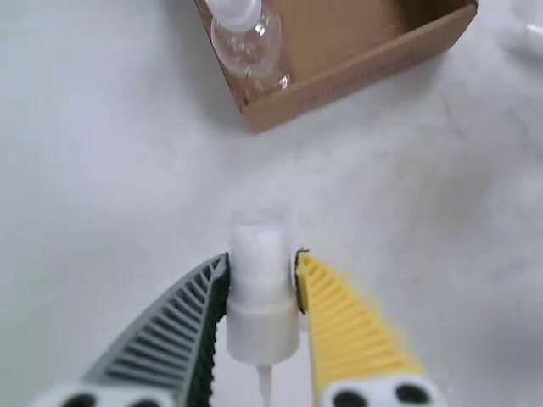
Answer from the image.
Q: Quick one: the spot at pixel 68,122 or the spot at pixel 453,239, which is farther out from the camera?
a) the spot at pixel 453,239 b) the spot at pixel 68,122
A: b)
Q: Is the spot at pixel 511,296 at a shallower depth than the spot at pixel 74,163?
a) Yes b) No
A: a)
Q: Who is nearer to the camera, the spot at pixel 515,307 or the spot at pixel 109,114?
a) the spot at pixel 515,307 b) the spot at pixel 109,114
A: a)
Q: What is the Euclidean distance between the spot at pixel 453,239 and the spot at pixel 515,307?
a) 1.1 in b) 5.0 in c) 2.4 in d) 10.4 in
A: c)
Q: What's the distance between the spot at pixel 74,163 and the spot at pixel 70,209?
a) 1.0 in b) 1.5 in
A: b)
